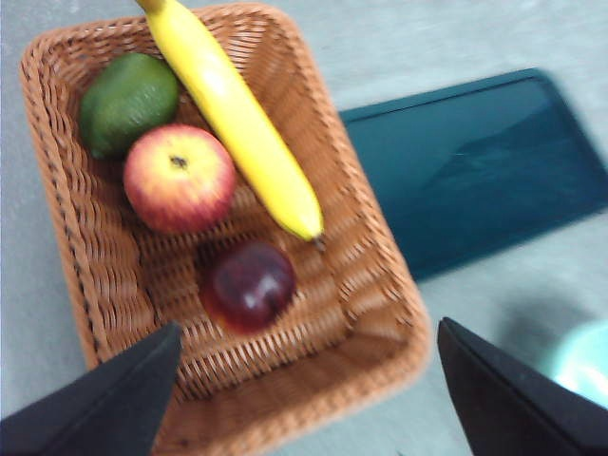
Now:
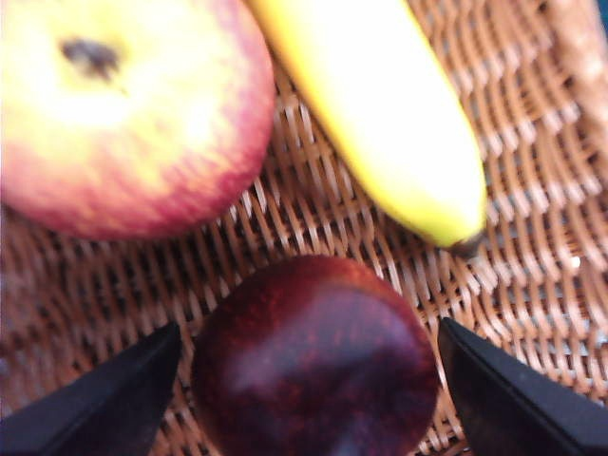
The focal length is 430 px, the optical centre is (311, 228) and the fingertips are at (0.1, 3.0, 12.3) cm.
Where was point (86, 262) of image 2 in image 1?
[151, 256]
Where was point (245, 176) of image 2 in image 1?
[223, 204]
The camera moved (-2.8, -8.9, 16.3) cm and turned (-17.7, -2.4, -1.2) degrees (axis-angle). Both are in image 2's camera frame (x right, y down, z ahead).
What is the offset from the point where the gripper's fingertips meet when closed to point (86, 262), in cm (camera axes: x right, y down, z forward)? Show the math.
In image 1: (151, 256)
Lens distortion: small
Without the rotation = (151, 256) rotated by (17.7, 2.4, 1.2) degrees = (168, 118)
Shift in y = 118 - 262 = -144 px
Pixels from centre = 118 - 228 = -110 px
Depth = (focal length * move down - pixels from centre * move ahead) / shift = (430 * (-8.9) - (-110) * 16.3) / (-144) = (-3827 - (-1793)) / (-144) = -2034 / (-144) = 14.1 cm
Right of the camera = (x - centre x) * depth / focal length = (86 - 311) * 14.1 / 430 = -7.4 cm
Down from the camera = (y - centre y) * depth / focal length = (262 - 228) * 14.1 / 430 = 1.1 cm
From the fingertips = (right, down, depth) - fingertips = (-7.4, 1.1, 14.1) - (0.1, 3.0, 12.3) = (-7.5, -1.9, 1.8) cm
Between the fingers? no
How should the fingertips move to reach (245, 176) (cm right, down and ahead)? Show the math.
In image 1: (223, 204)
Lens distortion: small
Without the rotation = (223, 204) rotated by (17.7, 2.4, 1.2) degrees = (238, 63)
Shift in y = 63 - 176 = -113 px
Pixels from centre = 63 - 228 = -165 px
Depth = (focal length * move down - pixels from centre * move ahead) / shift = (430 * (-8.9) - (-165) * 16.3) / (-113) = (-3827 - (-2689.5)) / (-113) = -1137.5 / (-113) = 10.1 cm
Right of the camera = (x - centre x) * depth / focal length = (245 - 311) * 10.1 / 430 = -1.6 cm
Down from the camera = (y - centre y) * depth / focal length = (176 - 228) * 10.1 / 430 = -1.2 cm
From the fingertips = (right, down, depth) - fingertips = (-1.6, -1.2, 10.1) - (0.1, 3.0, 12.3) = (-1.7, -4.2, -2.2) cm
Between the fingers? no
